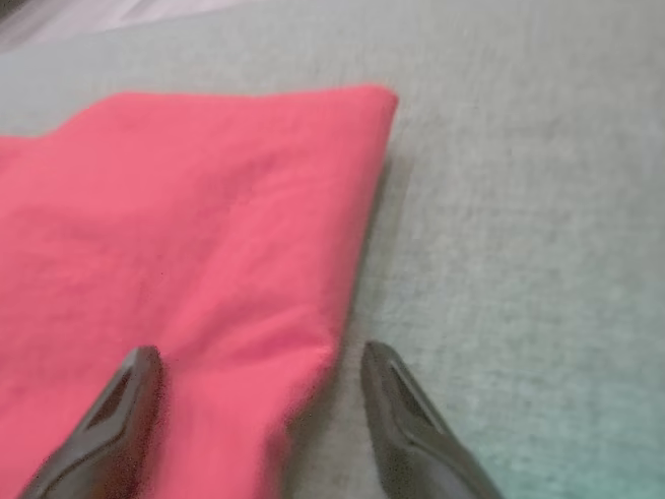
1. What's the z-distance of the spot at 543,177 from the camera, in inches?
5.2
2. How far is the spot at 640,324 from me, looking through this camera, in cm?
10.1
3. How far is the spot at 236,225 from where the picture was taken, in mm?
117
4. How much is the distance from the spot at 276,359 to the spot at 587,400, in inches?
2.2
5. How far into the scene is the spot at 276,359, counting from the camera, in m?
0.095
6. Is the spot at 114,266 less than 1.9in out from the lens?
No.
